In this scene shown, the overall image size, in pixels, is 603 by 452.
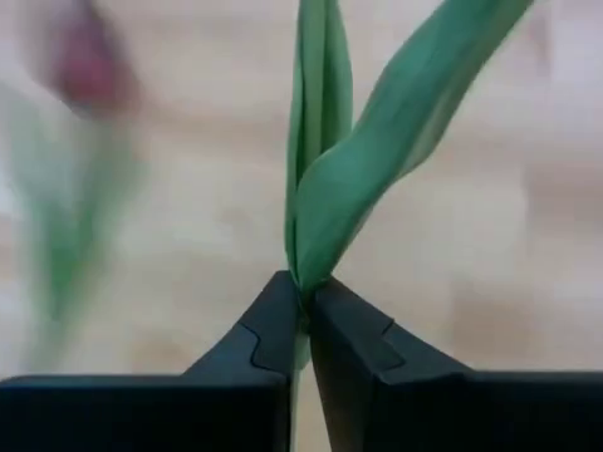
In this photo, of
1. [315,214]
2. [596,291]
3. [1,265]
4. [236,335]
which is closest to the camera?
[236,335]

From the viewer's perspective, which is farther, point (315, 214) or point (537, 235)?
point (537, 235)

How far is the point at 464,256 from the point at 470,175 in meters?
0.031

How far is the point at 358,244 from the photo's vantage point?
170mm

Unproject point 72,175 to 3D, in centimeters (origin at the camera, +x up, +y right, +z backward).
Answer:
(2.6, -11.5, -19.6)

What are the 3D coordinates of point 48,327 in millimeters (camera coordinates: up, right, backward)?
(-52, -130, -199)

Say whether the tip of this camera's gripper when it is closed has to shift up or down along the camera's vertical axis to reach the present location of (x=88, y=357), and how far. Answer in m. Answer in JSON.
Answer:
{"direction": "down", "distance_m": 0.048}

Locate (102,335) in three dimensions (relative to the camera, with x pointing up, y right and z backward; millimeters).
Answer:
(-54, -98, -193)

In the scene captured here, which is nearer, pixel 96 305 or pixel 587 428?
pixel 587 428

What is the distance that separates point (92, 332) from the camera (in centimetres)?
19.4

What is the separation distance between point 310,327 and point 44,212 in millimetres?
173

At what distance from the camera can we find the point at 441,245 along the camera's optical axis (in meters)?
0.163

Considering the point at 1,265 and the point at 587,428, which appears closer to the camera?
the point at 587,428

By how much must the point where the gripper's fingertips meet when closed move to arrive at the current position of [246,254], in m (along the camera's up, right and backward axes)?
(0.005, -0.026, -0.069)

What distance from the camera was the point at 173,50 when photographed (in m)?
0.185

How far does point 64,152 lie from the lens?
197 millimetres

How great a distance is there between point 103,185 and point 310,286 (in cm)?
14.2

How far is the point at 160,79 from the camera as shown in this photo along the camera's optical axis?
0.187 m

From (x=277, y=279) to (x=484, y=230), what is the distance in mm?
98

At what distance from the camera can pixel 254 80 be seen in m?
0.178

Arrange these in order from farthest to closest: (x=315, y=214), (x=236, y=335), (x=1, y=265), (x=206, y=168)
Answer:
(x=1, y=265)
(x=206, y=168)
(x=315, y=214)
(x=236, y=335)

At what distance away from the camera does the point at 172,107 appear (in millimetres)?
186

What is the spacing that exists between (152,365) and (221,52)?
14.9cm

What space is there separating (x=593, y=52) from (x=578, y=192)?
0.166 ft

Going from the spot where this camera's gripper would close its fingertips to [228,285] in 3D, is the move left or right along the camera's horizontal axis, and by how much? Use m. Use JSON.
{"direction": "left", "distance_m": 0.035}

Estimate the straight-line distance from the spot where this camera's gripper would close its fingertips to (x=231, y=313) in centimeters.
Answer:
8.1

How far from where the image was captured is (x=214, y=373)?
57 millimetres
